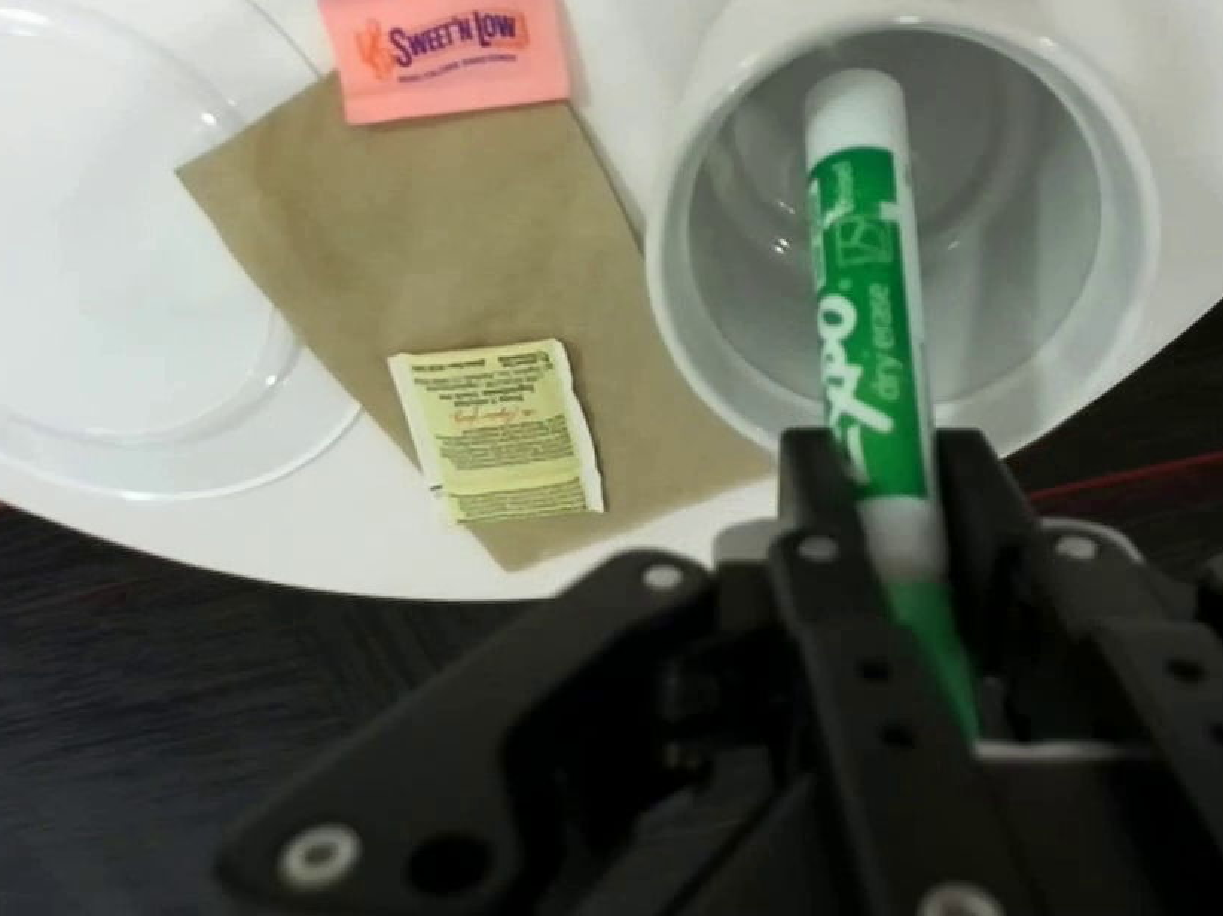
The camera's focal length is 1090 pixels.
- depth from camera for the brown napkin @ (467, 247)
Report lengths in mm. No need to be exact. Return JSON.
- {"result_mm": 312}
